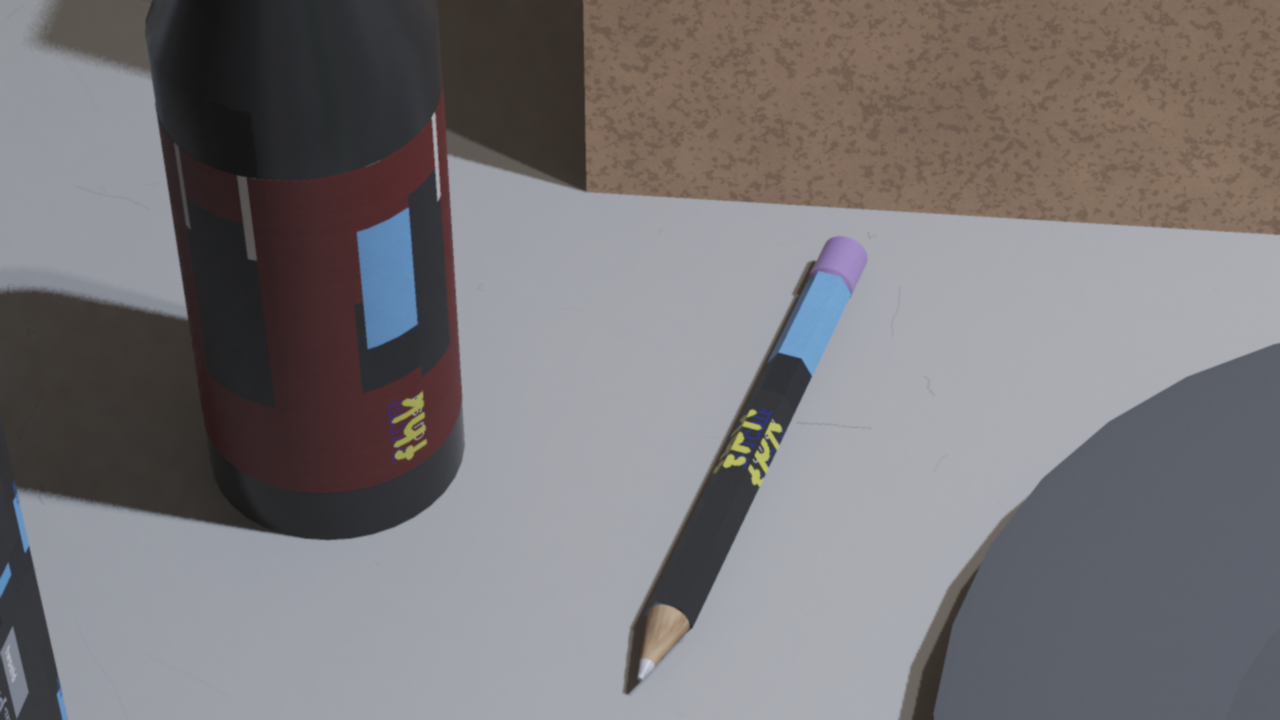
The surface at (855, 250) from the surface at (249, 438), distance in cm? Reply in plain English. Roughly 15.5 centimeters in a straight line.
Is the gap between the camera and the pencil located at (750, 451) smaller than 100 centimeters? Yes.
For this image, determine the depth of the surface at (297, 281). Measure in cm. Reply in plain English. About 56.2 centimeters from the camera.
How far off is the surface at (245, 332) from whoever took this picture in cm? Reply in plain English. About 57.5 centimeters from the camera.
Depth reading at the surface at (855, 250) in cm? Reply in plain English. 66.7 centimeters.
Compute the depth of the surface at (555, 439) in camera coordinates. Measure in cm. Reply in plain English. About 63.7 centimeters from the camera.
